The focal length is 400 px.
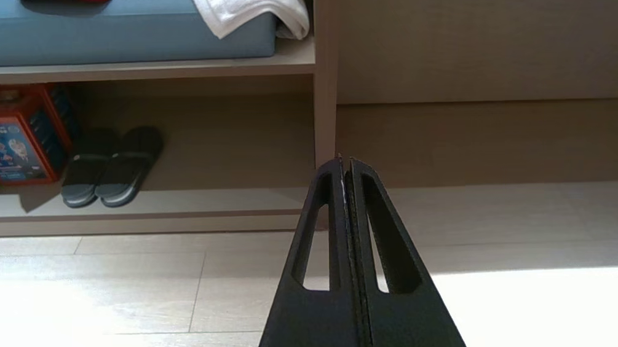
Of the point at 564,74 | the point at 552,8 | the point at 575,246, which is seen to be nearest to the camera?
the point at 575,246

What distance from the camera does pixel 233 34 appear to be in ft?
2.14

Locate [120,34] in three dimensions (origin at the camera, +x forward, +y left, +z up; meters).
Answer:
(0.660, 0.308, 0.227)

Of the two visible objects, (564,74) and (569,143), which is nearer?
(569,143)

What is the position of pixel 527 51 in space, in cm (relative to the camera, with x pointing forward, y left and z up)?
(118.4, -63.9, 35.8)

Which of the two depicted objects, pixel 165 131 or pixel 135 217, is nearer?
pixel 135 217

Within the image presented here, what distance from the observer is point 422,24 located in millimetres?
1131

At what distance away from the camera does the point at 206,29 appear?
65.6cm

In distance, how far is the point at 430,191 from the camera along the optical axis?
102.9 centimetres

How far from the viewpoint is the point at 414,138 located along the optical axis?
1.18 meters

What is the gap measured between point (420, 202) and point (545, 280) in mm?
316

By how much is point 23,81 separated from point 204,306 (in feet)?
1.74

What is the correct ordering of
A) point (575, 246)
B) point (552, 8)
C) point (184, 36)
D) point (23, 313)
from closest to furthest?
point (184, 36) → point (23, 313) → point (575, 246) → point (552, 8)

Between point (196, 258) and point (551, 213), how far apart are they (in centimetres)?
85.0

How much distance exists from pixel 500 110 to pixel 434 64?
265 millimetres

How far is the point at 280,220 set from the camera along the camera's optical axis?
0.93m

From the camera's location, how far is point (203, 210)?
0.92 m

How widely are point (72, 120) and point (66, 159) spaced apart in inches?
4.32

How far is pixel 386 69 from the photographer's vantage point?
122.5cm

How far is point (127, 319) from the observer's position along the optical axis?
2.641ft

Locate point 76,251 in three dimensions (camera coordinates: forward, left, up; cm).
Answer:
(92.9, 54.5, -18.3)

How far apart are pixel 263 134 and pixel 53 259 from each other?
1.928ft

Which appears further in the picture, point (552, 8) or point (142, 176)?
point (552, 8)
